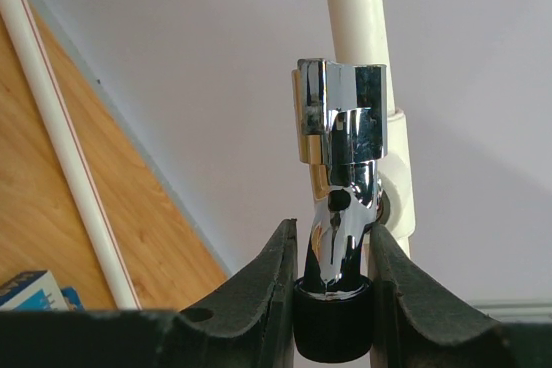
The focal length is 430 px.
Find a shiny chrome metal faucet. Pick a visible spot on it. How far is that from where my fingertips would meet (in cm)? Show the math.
Where the fingertips would meet: at (335, 230), depth: about 14.9 cm
Shiny chrome metal faucet: at (339, 90), depth: about 11.5 cm
Forward = object depth - fingertip depth = 11.5 - 14.9 = -3.4 cm
Right of the fingertips: about 0.1 cm
Down from the fingertips: about -4.1 cm
Total distance = sqrt(forward^2 + right^2 + down^2) = sqrt((-3.4)^2 + 0.1^2 + (-4.1)^2) = 5.3 cm
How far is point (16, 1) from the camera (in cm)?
42.6
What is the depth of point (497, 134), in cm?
60.4
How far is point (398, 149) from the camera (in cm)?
20.2
